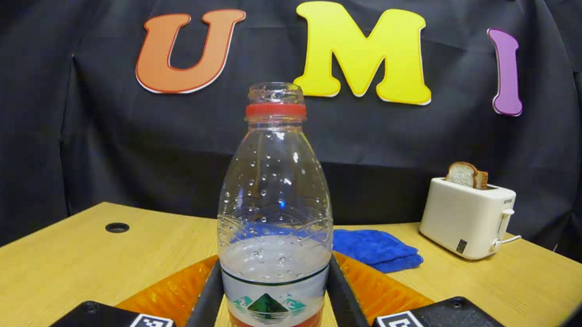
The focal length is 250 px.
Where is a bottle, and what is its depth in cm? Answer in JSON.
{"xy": [274, 210], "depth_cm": 9.9}
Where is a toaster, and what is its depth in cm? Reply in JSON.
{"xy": [467, 212], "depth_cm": 34.7}
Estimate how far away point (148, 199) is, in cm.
56.0
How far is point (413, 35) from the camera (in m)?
0.486
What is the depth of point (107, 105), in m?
0.533
